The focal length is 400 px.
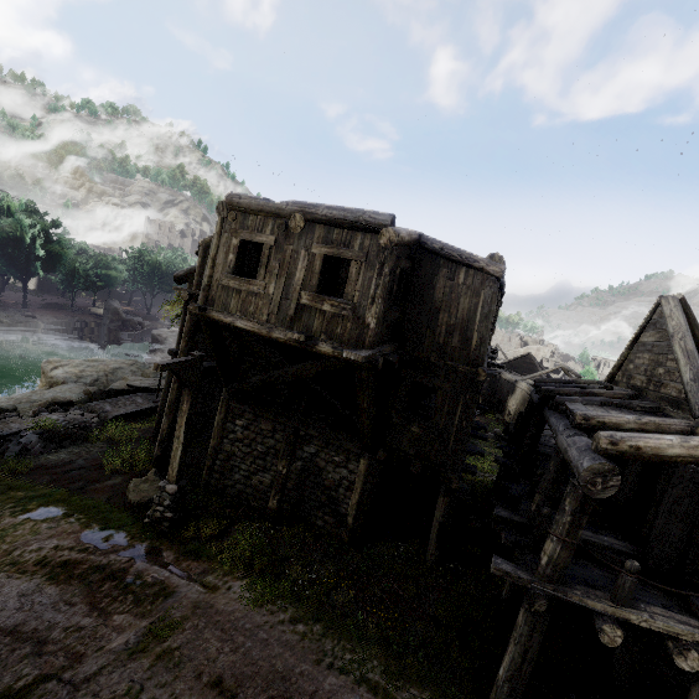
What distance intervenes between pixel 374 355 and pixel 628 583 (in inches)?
223

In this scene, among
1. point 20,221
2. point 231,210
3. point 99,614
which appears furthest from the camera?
point 20,221

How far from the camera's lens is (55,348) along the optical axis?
1604 inches

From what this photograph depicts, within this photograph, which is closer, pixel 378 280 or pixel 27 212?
pixel 378 280

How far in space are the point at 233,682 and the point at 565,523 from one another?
613cm

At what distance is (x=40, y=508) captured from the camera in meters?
10.3

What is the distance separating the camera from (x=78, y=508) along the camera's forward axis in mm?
10646

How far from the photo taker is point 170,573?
345 inches

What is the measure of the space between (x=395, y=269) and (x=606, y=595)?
7.16 meters

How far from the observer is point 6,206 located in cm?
4463

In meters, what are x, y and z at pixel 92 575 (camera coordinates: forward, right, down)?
(8.35, -5.38, 4.70)

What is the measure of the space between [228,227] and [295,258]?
6.95 ft

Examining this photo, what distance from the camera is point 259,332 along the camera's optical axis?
9552 millimetres

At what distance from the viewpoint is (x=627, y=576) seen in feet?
21.4

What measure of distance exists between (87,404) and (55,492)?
10857mm

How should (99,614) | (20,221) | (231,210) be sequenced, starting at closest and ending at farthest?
(99,614) < (231,210) < (20,221)

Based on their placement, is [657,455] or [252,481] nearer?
[657,455]

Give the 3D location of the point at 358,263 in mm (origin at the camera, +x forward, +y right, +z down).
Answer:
(8726, 201, -1933)

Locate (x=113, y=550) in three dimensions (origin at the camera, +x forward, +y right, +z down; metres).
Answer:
(9.13, -5.41, 4.58)

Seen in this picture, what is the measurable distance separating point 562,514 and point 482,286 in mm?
5430

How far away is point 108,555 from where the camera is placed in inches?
353

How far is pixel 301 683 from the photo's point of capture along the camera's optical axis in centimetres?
691

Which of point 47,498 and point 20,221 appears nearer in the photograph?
point 47,498
